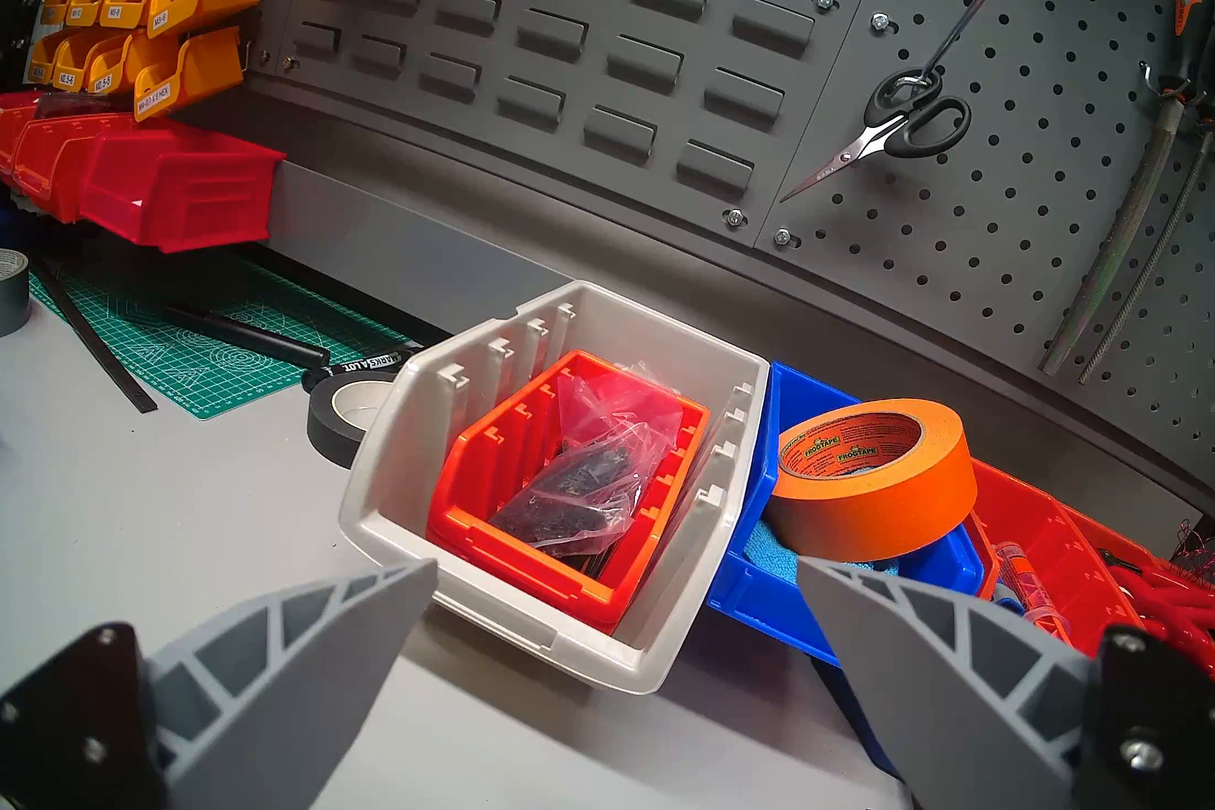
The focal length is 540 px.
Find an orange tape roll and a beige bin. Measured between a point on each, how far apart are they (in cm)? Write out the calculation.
Orange tape roll: at (878, 482), depth ≈ 23.7 cm
Beige bin: at (533, 611), depth ≈ 21.2 cm
Offset across the image ≈ 15.9 cm
Depth offset = 23.7 − 21.2 = 2.5 cm
Distance = √(offset across the image² + depth offset²) = √(15.9² + 2.5²) = 16.1 cm
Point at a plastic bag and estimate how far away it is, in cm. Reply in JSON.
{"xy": [587, 467], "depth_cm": 30.5}
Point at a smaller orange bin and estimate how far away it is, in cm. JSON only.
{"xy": [502, 490], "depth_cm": 28.5}
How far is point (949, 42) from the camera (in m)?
0.294
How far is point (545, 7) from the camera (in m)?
0.355
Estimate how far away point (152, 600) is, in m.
0.229
